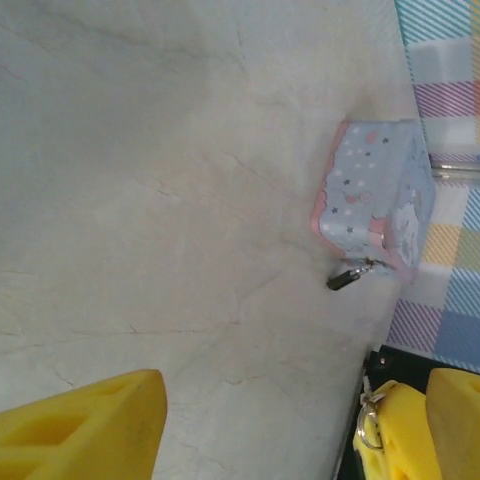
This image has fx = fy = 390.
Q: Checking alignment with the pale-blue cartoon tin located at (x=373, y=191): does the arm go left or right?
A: Right.
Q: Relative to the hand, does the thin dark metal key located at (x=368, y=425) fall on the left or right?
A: Right.
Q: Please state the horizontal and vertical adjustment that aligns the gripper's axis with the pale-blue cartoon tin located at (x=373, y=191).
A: 0.074 meters right, 0.044 meters down.
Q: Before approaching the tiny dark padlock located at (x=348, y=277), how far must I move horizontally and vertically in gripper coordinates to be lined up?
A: 0.061 meters right, 0.150 meters down.
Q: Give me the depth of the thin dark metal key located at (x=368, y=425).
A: 0.147 meters.
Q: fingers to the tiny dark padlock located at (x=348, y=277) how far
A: 0.340 meters.
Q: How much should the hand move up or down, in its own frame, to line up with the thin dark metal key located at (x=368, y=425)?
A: 0.055 meters down.
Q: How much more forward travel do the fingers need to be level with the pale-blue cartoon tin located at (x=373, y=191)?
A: 0.275 meters.
